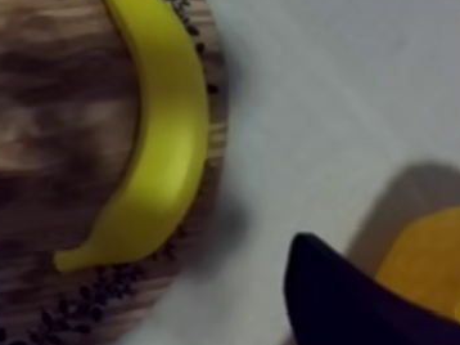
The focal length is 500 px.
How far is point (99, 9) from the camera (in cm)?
25.8
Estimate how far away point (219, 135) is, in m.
0.256
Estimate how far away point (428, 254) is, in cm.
22.2
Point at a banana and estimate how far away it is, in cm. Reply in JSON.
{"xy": [141, 214], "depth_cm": 22.4}
